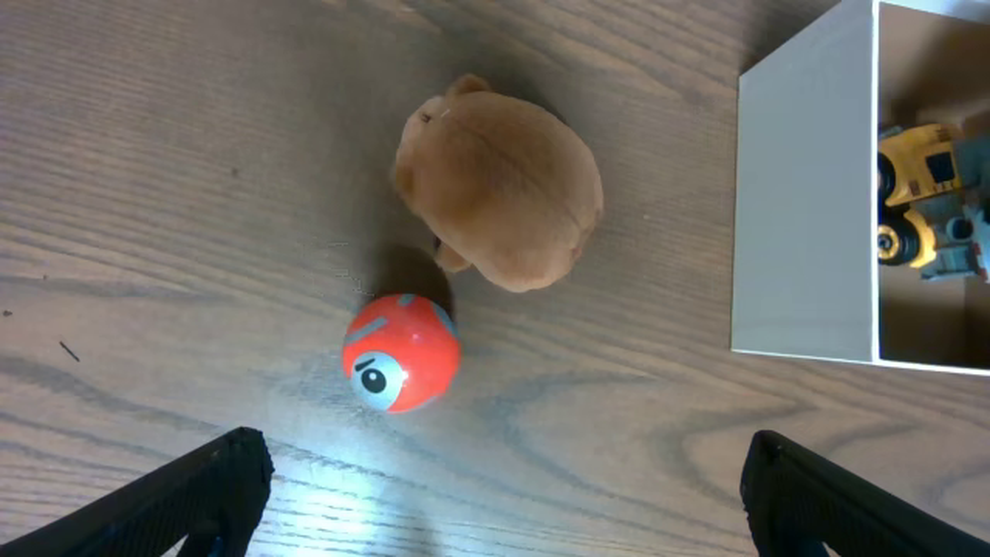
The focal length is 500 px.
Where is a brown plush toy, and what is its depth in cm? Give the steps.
Location: (497, 170)
Opposite edges: (402, 143), (588, 236)
Size in pixels = √((588 - 402)² + (236 - 143)²) = 208 px
Real size ≈ 10.2 cm
Distance = focal length × real size / size in pixels = 500 × 10.2 / 208 = 24.5 cm
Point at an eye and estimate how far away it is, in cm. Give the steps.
Location: (376, 378)
Opposite edges: (353, 367), (400, 391)
Size in pixels = √((400 - 353)² + (391 - 367)²) = 53 px
Real size ≈ 2.4 cm
Distance = focal length × real size / size in pixels = 500 × 2.4 / 53 = 22.6 cm
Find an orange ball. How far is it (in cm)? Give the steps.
Location: (399, 358)
Opposite edges: (342, 353), (458, 353)
Size in pixels = 458 - 342 = 116 px
Real size ≈ 5.5 cm
Distance = focal length × real size / size in pixels = 500 × 5.5 / 116 = 23.7 cm
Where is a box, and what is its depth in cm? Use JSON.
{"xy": [868, 304], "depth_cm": 22.2}
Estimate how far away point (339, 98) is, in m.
0.291
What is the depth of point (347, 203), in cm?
28.7
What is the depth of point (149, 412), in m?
0.260
